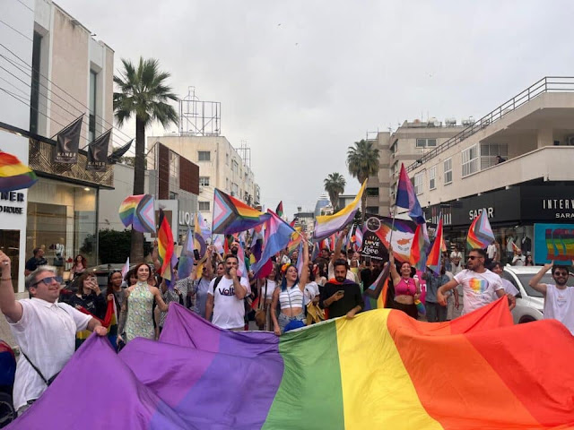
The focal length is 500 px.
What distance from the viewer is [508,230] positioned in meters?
26.4

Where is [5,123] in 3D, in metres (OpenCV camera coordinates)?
(-10.27, -3.36, 18.12)

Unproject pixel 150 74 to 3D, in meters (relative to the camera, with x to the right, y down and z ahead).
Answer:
(-7.19, -7.38, 26.06)

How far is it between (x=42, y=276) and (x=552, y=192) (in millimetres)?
24291

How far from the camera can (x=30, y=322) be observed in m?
3.54

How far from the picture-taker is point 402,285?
7484 millimetres

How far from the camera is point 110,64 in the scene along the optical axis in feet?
88.9

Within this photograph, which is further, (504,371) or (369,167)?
(369,167)

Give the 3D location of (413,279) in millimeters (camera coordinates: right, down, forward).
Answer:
(2011, 1016, 7859)

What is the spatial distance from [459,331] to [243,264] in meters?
3.62

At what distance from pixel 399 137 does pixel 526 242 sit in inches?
1609

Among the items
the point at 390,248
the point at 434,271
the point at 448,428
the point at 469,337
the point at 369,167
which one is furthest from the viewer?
the point at 369,167

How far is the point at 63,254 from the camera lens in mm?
23031

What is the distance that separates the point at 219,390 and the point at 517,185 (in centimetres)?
2432

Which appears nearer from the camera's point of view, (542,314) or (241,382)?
(241,382)

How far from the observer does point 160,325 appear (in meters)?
7.73

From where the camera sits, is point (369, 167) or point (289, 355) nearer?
point (289, 355)

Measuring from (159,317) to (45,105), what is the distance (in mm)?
17508

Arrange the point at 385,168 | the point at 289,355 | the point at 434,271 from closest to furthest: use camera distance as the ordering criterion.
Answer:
the point at 289,355
the point at 434,271
the point at 385,168

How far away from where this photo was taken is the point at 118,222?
31.6 meters

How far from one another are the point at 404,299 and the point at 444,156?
107 feet

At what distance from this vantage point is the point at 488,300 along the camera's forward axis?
254 inches

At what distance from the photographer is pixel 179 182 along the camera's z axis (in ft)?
140
